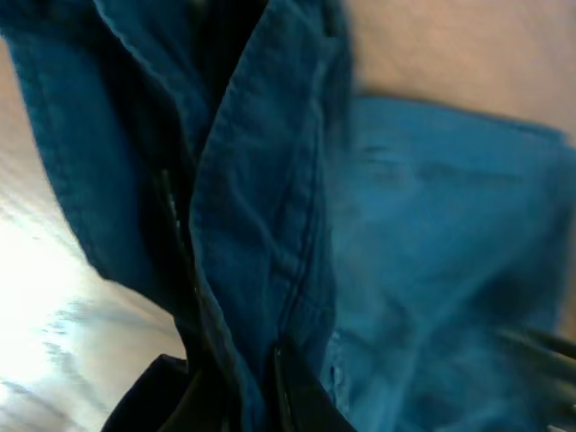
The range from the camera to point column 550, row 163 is 40.5 centimeters.
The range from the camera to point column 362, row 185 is 31.0 centimeters.
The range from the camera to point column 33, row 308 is 21.9 centimeters.
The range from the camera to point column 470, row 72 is 35.0 centimeters.
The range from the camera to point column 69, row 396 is 23.2 centimeters.
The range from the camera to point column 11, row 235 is 21.1 centimeters.
